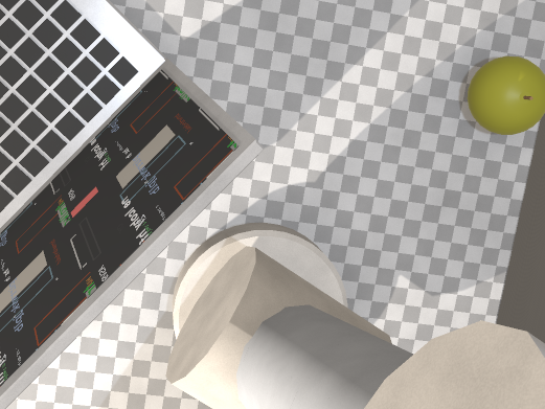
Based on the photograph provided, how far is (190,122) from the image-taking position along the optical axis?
1.611 feet

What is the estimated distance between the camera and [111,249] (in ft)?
1.492

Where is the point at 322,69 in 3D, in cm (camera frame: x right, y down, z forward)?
(3.9, -10.5, 61.7)

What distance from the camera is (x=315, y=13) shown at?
60.8cm

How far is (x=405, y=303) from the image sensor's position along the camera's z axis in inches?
26.14

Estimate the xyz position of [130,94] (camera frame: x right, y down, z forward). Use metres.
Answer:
(-0.106, -0.082, 0.586)

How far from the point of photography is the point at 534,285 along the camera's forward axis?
48.96 inches

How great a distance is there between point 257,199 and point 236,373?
18.6cm

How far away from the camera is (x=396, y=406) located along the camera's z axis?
10.00 inches

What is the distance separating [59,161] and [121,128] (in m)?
0.065

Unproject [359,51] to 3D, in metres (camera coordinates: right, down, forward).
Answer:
(0.068, -0.119, 0.619)

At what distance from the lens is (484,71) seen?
0.602 metres

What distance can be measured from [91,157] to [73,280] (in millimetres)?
127

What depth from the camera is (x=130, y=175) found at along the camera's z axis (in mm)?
500

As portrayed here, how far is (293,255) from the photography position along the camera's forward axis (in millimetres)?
605
